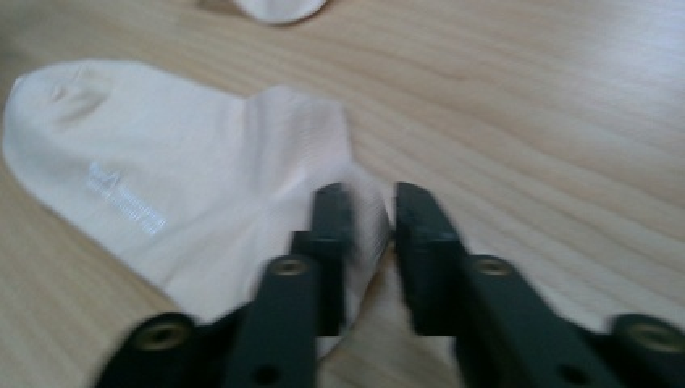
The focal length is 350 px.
Q: The sock near (186, 189) and the spot at (236, 83): which of them is farther from the lens?
A: The spot at (236, 83)
Q: Along the viewing direction, how far away is the spot at (572, 269)?
A: 4.2 in
Q: Say the depth of the spot at (488, 118).
A: 5.3 in
Q: Camera distance of the spot at (267, 109)?
A: 5.5 in
Q: What depth would a depth sensor at the camera report for the spot at (289, 36)?
A: 6.8 in
Q: How long would a straight line from the sock near (186, 189) to the spot at (97, 102) be?
A: 3.2 in
Q: Give an estimate of the distance between the spot at (289, 36) and the spot at (236, 83).
A: 1.4 in
